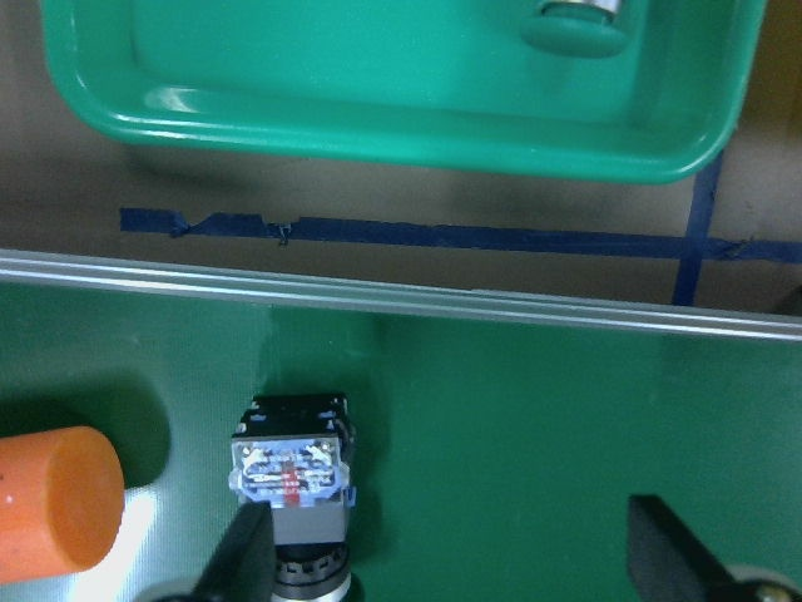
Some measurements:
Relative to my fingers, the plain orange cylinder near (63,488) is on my left.
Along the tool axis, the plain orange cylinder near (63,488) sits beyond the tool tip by 20 millimetres.
